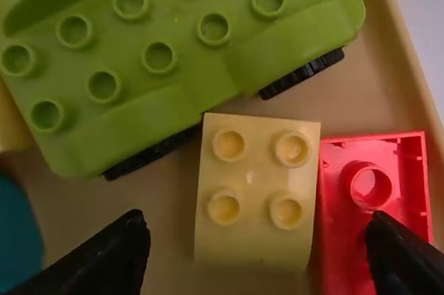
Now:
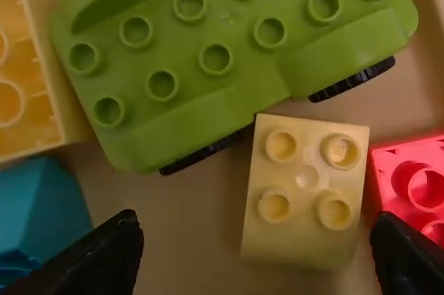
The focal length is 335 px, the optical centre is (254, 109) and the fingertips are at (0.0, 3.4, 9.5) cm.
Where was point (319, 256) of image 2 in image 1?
[274, 256]
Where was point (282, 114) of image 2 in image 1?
[230, 112]
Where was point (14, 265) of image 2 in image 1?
out of view
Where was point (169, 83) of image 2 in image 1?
[111, 84]
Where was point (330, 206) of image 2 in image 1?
[281, 206]
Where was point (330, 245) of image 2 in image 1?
[284, 245]
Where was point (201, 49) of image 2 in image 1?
[144, 48]
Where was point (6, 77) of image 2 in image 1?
out of view
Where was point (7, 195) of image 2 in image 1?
out of view
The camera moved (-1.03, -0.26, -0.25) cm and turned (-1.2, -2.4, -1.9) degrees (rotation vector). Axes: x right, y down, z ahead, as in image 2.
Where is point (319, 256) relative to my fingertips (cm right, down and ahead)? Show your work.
Same point in image 1: (274, 256)
Lens distortion: small
With the camera's turn undone = (274, 256) rotated by (1.2, 2.4, 1.9) degrees = (283, 249)
Parallax in x = 283 - 319 = -36 px
Pixels from centre = 283 - 254 = 29 px
Depth = (focal length * move right - pixels from centre * move ahead) / parallax = (335 * (-1.03) - 29 * (-0.25)) / (-36) = (-345.05 - (-7.25)) / (-36) = -337.8 / (-36) = 9.4 cm
Right of the camera = (x - centre x) * depth / focal length = (319 - 254) * 9.4 / 335 = 1.8 cm
Down from the camera = (y - centre y) * depth / focal length = (256 - 109) * 9.4 / 335 = 4.1 cm
Offset = (right, down, depth) - fingertips = (1.8, 4.1, 9.4) - (0.0, 3.4, 9.5) = (1.8, 0.7, -0.1) cm
Between the fingers? yes
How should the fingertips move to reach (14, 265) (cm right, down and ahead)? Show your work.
Same point in image 1: out of view, so can't triangulate
Depth by eye ~ 8.9 cm
Right of the camera = (x - centre x) * depth / focal length = (14 - 254) * 8.9 / 335 = -6.4 cm
Down from the camera = (y - centre y) * depth / focal length = (265 - 109) * 8.9 / 335 = 4.1 cm
Offset = (right, down, depth) - fingertips = (-6.4, 4.1, 8.9) - (0.0, 3.4, 9.5) = (-6.4, 0.7, -0.6) cm
Between the fingers? no
